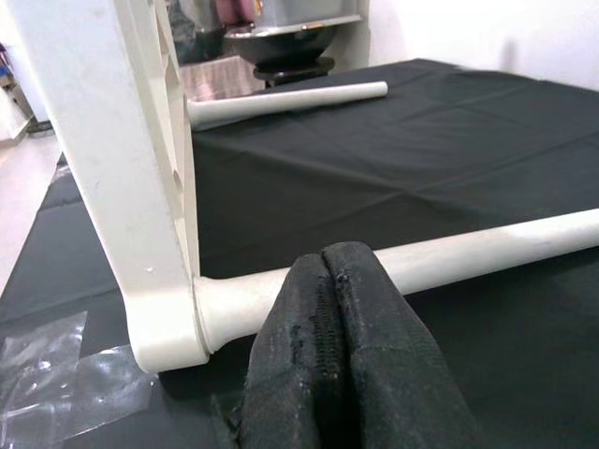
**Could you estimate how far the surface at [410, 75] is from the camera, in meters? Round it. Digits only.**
0.82

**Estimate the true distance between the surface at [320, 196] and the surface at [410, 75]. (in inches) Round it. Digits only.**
22

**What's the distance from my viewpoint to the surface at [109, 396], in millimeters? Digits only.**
213

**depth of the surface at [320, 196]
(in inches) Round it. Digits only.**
15

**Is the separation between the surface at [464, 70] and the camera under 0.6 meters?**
No

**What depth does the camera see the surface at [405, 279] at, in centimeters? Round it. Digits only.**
23

